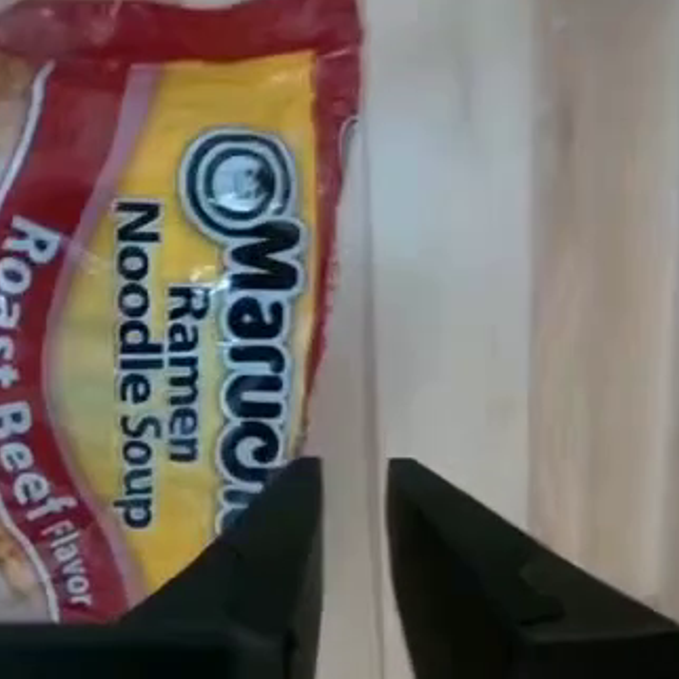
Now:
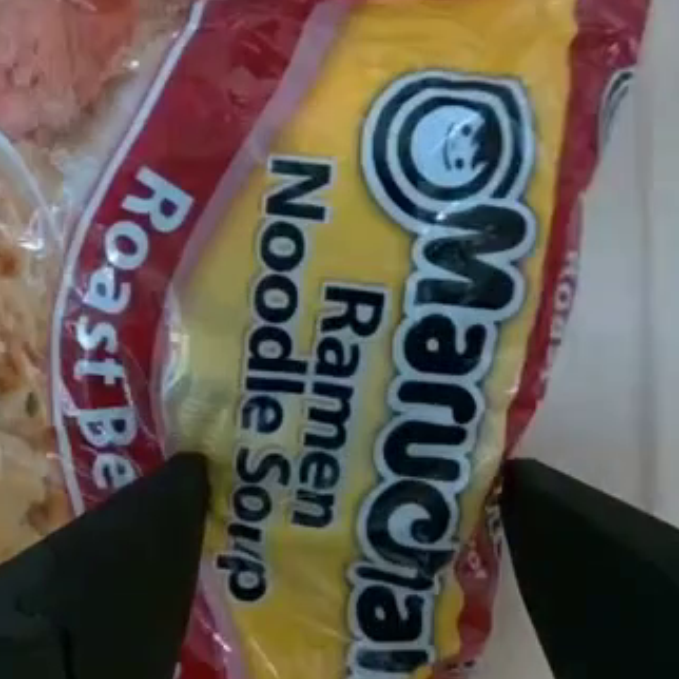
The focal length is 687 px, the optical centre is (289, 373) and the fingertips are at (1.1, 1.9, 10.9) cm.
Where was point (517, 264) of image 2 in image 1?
[298, 258]
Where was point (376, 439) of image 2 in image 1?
[219, 392]
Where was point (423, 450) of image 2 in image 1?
[254, 397]
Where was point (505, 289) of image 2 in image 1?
[291, 275]
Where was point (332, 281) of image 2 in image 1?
[171, 283]
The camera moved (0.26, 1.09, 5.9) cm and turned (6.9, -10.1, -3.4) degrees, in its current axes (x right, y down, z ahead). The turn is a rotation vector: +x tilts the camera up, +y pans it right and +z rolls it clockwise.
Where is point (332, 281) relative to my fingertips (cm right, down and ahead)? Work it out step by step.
In image 1: (171, 283)
Lens distortion: small
Without the rotation = (171, 283) rotated by (-6.9, 10.1, 3.4) degrees = (297, 364)
Disparity in y = 364 - 281 = 83 px
Pixels from centre = 364 - 373 = -9 px
Depth = (focal length * move down - pixels from centre * move ahead) / disparity = (687 * 1.09 - (-9) * 5.9) / 83 = (748.83 - (-53.1)) / 83 = 801.93 / 83 = 9.7 cm
Right of the camera = (x - centre x) * depth / focal length = (332 - 289) * 9.7 / 687 = 0.6 cm
Down from the camera = (y - centre y) * depth / focal length = (281 - 373) * 9.7 / 687 = -1.3 cm
Offset = (right, down, depth) - fingertips = (0.6, -1.3, 9.7) - (1.1, 1.9, 10.9) = (-0.5, -3.2, -1.2) cm
If I closed now, would that point be between the fingertips? no
